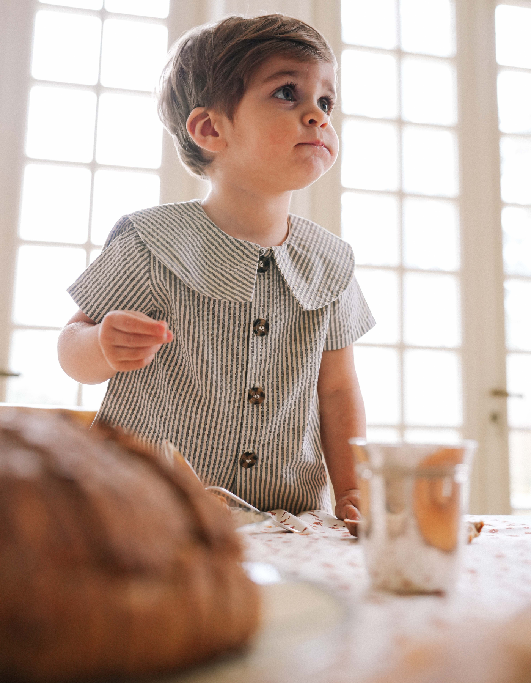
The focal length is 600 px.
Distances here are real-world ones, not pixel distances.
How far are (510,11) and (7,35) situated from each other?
196 cm

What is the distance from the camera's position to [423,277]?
2297mm

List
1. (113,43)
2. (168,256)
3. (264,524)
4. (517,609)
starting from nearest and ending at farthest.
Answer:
(517,609)
(264,524)
(168,256)
(113,43)

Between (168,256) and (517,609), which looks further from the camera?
(168,256)

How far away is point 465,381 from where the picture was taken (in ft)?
7.38

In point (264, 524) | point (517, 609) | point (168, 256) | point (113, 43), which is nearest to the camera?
point (517, 609)

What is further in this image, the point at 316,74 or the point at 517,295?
the point at 517,295

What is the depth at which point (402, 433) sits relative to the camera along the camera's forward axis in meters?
2.18

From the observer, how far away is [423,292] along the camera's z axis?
90.1 inches

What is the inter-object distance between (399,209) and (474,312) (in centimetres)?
49

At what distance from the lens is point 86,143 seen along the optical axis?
211 centimetres

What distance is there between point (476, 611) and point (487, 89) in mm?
2569

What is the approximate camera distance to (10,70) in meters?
2.04

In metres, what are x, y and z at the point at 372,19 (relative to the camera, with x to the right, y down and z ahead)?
(0.42, -1.25, 2.35)

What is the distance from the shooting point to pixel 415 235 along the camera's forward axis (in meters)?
2.32

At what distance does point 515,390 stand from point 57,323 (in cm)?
169

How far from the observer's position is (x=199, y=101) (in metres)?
1.02

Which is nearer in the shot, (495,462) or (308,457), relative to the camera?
(308,457)

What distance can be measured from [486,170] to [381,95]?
51cm

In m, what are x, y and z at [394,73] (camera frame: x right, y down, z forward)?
(0.50, -1.05, 2.36)

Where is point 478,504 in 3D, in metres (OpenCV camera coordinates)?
(0.76, 0.59, 2.16)

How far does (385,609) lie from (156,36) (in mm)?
2338

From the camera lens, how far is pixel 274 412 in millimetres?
829
